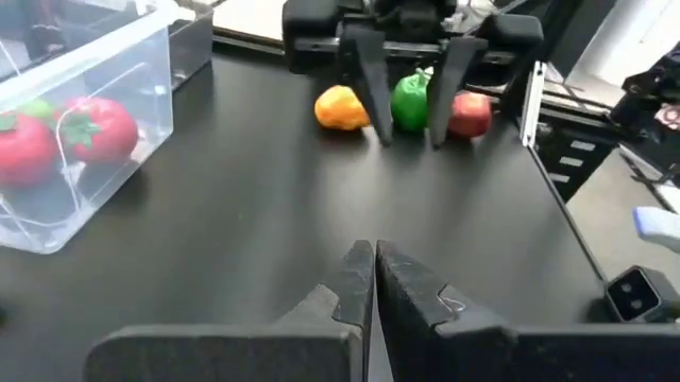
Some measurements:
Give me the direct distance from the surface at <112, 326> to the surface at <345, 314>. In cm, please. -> Around 27 centimetres
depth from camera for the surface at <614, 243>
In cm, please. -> Around 178 centimetres
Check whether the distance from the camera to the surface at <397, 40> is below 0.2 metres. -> No
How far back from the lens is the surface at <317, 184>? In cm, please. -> Around 41 centimetres
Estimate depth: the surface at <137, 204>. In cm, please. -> Around 34 centimetres
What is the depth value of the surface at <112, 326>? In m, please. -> Around 0.25 metres
